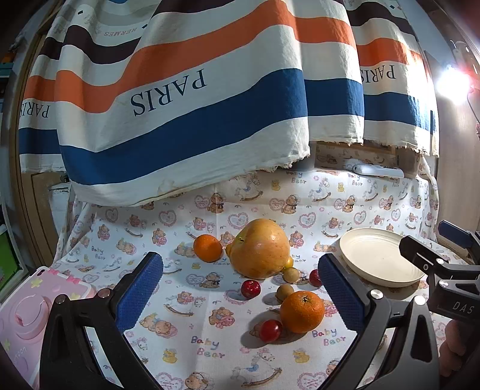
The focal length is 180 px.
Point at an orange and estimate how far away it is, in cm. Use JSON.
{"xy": [207, 247], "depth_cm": 29.0}
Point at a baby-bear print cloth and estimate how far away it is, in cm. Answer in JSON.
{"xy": [210, 345], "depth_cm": 14.9}
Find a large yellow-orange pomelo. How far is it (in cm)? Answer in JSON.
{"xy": [259, 248], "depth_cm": 22.0}
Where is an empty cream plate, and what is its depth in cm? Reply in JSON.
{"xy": [375, 257], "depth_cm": 26.6}
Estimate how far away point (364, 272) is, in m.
0.209
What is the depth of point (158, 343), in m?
0.141
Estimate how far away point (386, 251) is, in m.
0.273
